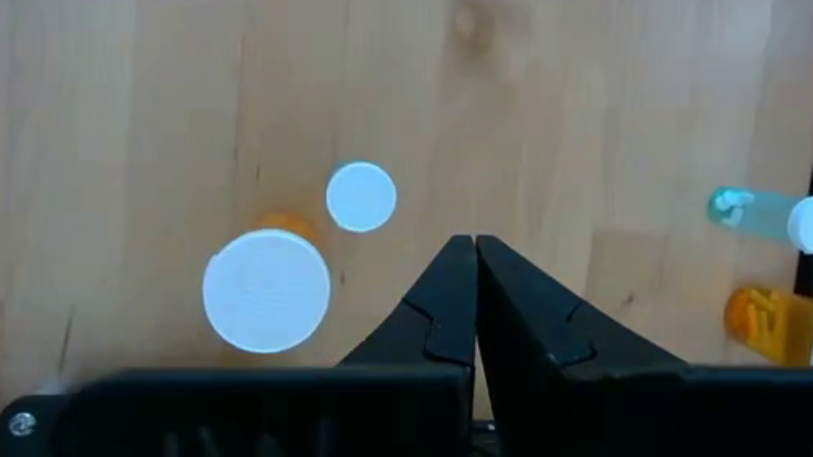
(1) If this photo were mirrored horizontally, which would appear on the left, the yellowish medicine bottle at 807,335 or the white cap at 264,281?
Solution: the yellowish medicine bottle
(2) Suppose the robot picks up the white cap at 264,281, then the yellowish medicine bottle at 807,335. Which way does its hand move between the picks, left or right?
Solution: right
